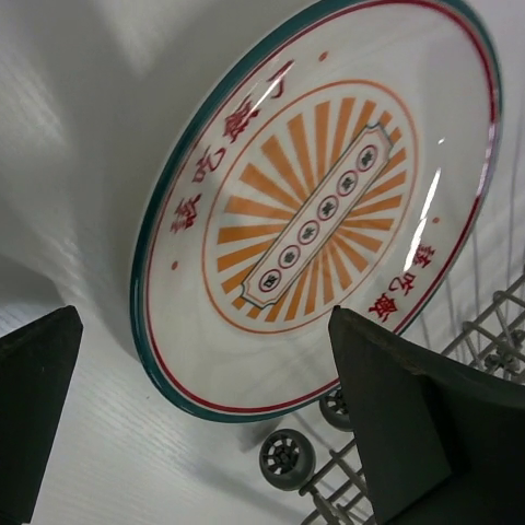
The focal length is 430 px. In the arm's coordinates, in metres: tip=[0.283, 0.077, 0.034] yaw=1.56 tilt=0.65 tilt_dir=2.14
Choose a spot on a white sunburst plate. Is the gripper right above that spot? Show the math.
White sunburst plate: pixel (323, 183)
Going straight down, the gripper lands at: (173, 286)
Gap right in the picture ≈ 0.075 m
Gap up in the picture ≈ 0.026 m
Picture right, in the arm's axes = (cos(yaw), sin(yaw)) = (cos(1.56), sin(1.56)) = (0.011, 1.000)
Picture up, in the arm's axes = (-sin(yaw), cos(yaw)) = (-1.000, 0.011)
Move = gap right × picture right + gap up × picture up = 0.075 × (0.011, 1.000) + 0.026 × (-1.000, 0.011) = (-0.025, 0.075) m
Target = tip + move = (0.283, 0.077) + (-0.025, 0.075) = (0.258, 0.152) m
Length of the move = √((-0.025)² + 0.075²) = 0.079 m
Lined up (within 0.02 m)? 0.079 ≥ 0.02, so no
